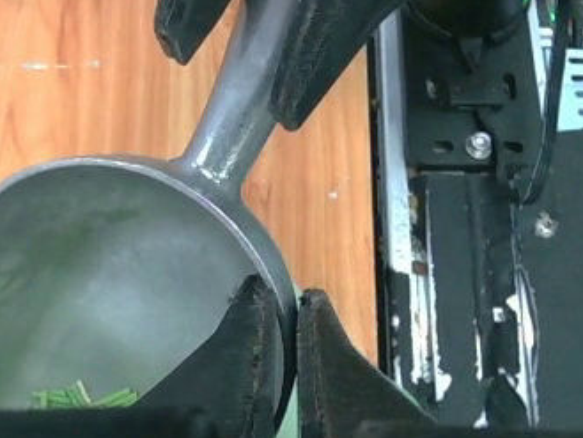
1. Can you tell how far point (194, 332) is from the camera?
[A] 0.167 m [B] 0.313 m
A
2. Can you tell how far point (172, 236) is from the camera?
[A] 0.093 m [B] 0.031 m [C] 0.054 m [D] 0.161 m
D
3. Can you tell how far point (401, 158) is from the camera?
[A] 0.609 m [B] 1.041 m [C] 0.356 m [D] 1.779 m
C
